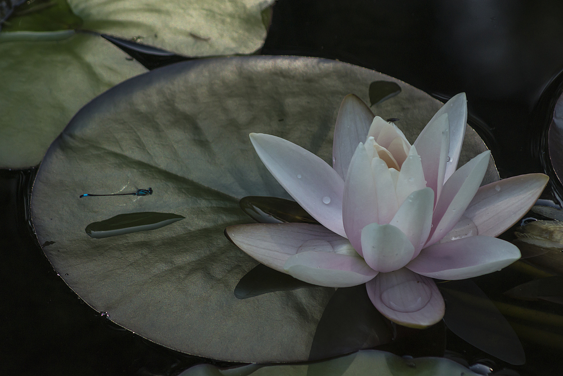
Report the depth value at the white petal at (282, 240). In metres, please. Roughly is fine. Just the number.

0.21

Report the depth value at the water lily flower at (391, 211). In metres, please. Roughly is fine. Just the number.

0.19

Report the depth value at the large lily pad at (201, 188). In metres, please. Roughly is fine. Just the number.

0.23

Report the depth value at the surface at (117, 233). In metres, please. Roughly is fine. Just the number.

0.23

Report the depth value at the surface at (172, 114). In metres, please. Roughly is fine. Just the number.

0.26

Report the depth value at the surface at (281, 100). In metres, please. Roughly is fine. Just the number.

0.26

